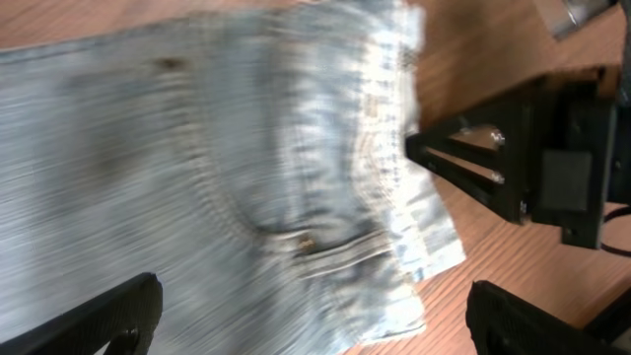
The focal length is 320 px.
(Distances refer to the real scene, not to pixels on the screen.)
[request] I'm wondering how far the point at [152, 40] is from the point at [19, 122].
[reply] 8.1 cm.
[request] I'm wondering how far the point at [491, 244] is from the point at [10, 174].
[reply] 34.5 cm.
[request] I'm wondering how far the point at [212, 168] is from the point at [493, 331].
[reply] 16.7 cm.
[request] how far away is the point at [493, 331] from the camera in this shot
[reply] 8.3 cm.
